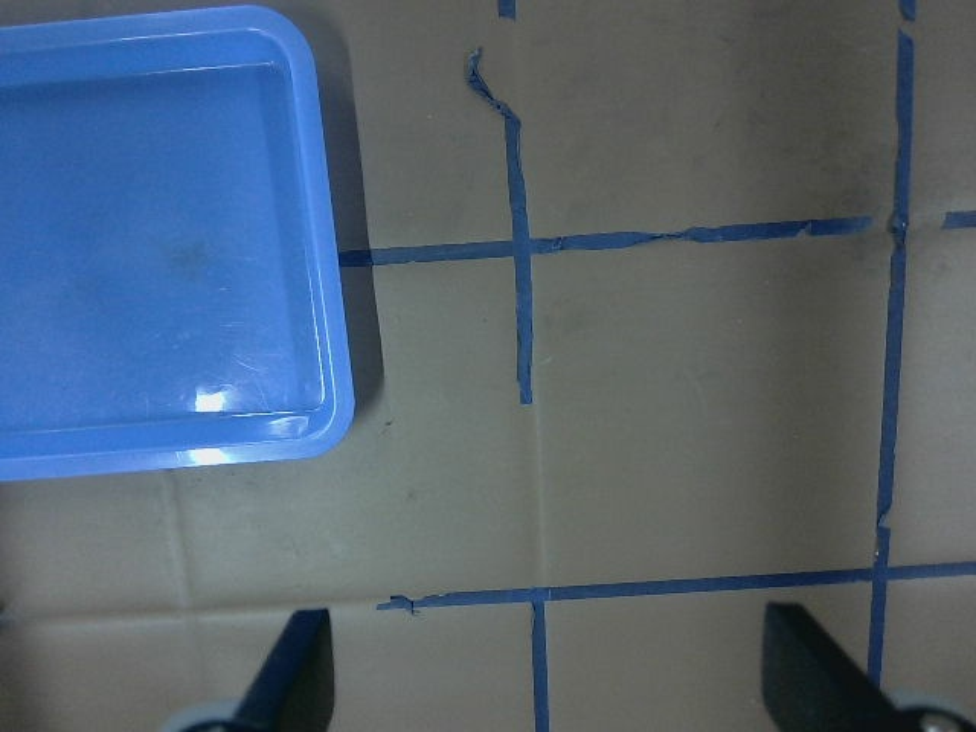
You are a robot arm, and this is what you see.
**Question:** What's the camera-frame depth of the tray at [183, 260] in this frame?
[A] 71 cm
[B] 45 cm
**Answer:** B

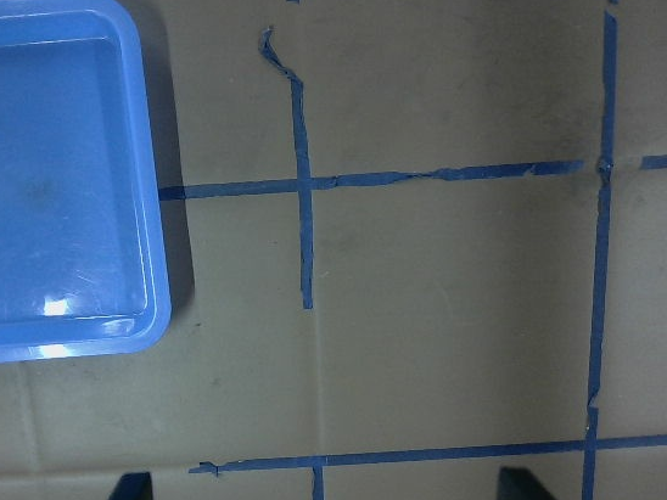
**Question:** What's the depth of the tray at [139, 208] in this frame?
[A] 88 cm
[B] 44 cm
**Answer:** B

